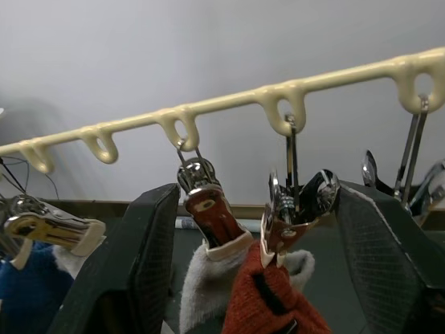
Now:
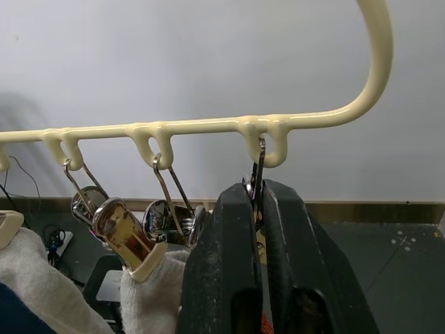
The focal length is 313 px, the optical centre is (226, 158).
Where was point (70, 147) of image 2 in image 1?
moved
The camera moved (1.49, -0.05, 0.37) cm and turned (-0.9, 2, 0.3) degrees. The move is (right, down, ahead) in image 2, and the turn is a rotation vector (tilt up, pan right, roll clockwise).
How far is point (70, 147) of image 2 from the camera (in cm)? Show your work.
Same point in image 1: it moved, so can't triangulate
Depth by eye ≈ 13.8 cm
